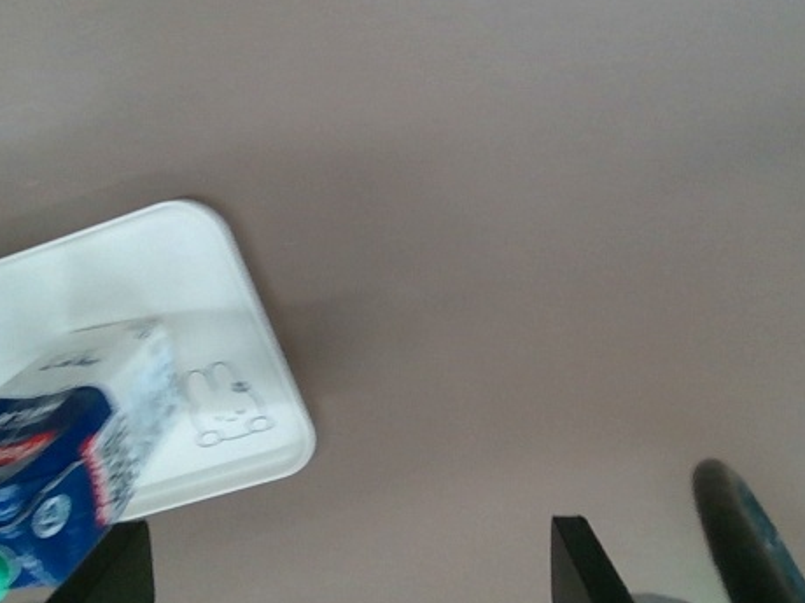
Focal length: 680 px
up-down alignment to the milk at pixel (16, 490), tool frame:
down: 4.4 centimetres
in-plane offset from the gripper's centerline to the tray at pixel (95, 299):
left: 19.2 centimetres, up: 1.3 centimetres
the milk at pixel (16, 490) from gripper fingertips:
19.9 centimetres
